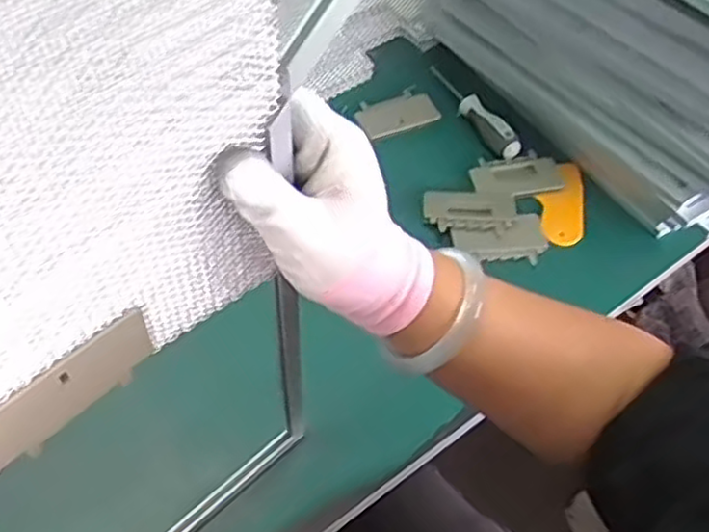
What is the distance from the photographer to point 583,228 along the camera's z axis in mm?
699

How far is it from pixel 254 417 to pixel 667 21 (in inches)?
16.47

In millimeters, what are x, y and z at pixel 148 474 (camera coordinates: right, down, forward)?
(-152, 155, 538)

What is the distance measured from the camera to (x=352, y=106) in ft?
2.603

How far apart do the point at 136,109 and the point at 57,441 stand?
1.168 feet

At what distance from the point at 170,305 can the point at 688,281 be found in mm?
1106

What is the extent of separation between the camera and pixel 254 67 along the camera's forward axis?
0.284 metres

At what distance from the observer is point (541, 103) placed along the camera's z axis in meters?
0.706

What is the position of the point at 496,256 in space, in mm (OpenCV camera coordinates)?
(129, -8, 678)

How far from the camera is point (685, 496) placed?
0.332m

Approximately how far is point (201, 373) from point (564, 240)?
36.2 cm

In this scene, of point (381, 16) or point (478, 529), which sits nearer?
point (478, 529)

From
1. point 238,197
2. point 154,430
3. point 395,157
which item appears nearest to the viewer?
point 238,197

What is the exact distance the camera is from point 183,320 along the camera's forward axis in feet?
1.183

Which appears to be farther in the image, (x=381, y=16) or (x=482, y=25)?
(x=381, y=16)

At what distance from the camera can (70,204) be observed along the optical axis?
26.1 centimetres

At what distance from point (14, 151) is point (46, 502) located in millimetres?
367

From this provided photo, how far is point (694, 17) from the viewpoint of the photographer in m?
0.514

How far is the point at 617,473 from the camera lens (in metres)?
0.383

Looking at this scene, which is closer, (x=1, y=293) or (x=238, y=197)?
(x=1, y=293)

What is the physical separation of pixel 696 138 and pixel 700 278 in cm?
74.1

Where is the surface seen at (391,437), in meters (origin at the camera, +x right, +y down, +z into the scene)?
(0.030, 0.139, 0.597)

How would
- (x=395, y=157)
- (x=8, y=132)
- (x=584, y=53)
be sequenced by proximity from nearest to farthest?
(x=8, y=132) → (x=584, y=53) → (x=395, y=157)
